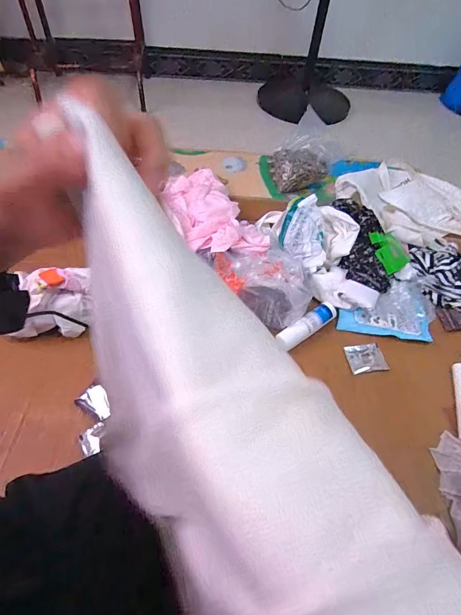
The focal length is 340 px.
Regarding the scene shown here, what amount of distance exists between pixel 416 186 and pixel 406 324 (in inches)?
19.10

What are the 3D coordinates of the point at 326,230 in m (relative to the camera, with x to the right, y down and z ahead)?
(0.233, -0.189, 0.799)

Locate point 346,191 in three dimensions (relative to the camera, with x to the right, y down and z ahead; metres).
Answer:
(0.314, -0.316, 0.887)

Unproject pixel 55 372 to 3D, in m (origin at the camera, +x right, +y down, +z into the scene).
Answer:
(-0.319, 0.114, 0.645)

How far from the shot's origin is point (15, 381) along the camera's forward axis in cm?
62.3

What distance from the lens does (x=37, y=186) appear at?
16.1cm

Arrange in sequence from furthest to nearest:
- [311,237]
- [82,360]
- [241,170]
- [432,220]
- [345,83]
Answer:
[345,83], [241,170], [432,220], [311,237], [82,360]

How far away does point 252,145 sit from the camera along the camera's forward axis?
5.072ft

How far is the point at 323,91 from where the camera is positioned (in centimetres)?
136.1

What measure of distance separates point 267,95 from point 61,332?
132.4 cm

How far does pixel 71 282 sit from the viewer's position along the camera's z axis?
640 millimetres

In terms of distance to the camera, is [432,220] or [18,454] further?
[432,220]

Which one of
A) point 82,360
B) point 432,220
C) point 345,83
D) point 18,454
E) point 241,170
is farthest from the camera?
point 345,83

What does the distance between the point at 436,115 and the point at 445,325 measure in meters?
1.197

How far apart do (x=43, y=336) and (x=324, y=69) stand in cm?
144.1

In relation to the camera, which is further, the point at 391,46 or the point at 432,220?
the point at 391,46

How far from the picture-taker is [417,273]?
0.800 meters

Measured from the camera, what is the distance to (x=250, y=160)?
3.545 feet

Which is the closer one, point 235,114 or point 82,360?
point 82,360

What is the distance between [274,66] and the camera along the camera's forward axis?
53.97 inches

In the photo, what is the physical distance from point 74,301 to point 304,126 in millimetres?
818

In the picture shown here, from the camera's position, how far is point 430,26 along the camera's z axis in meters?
1.377

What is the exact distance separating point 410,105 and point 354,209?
1054mm
